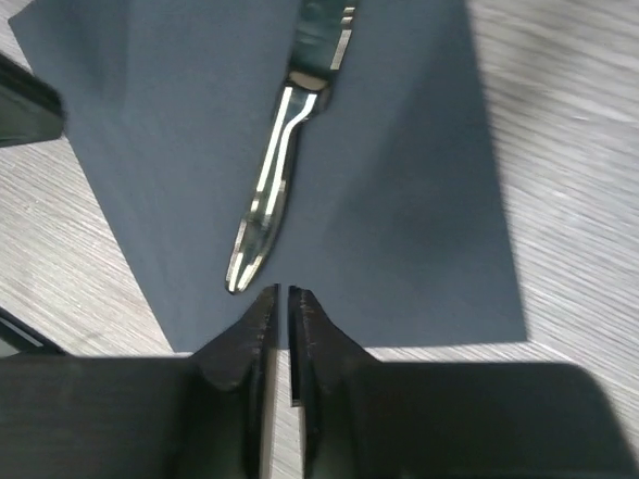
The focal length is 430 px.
For alignment with the knife, what lateral step should the arm take?
1.5 cm to the right
Along the gripper's pointing direction, how far is the fingertip plane from the knife?
7.7 cm
